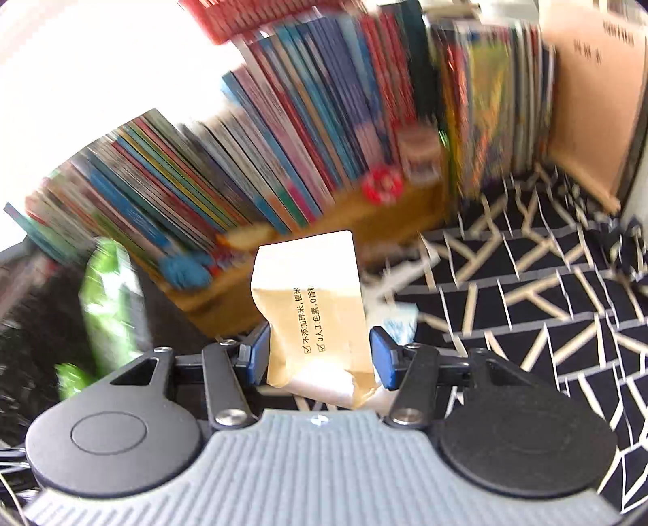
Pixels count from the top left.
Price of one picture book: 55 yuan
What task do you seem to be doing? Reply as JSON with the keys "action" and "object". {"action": "gripping or holding", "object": "pale packet with printed text"}
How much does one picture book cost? 55 yuan
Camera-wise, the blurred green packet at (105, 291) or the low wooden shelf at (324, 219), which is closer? the blurred green packet
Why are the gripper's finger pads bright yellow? They're blue, not yellow.
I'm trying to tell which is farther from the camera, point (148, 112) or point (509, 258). point (509, 258)
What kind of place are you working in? You're in a cluttered indoor space by a row of books, with a black-and-white patterned fabric to the right.
